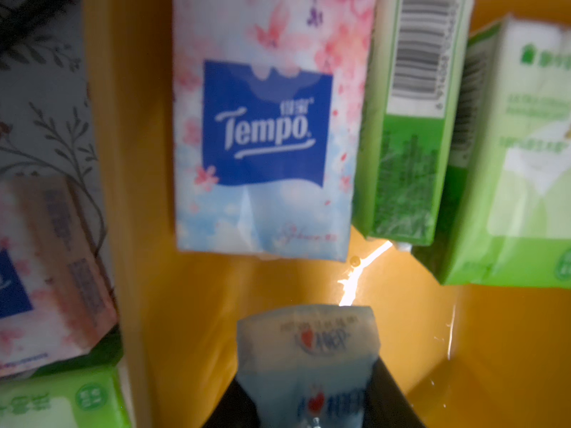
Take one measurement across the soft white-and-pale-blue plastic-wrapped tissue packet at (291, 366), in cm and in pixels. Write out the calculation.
True span ≈ 3.7 cm
Opposite edges: (238, 366), (372, 366)
Span in pixels = 372 - 238 = 134 px
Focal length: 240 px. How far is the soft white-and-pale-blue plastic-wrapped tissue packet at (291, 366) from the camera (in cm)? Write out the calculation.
Distance from the camera = focal length * true span / span in pixels = 240 * 3.7 / 134 = 6.6 cm
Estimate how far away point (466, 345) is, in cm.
12.9
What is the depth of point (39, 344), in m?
0.097
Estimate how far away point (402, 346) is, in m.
0.140
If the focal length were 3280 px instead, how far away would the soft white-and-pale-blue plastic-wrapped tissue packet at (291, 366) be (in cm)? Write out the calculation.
Distance from the camera = focal length * true span / span in pixels = 3280 * 3.7 / 134 = 90.6 cm
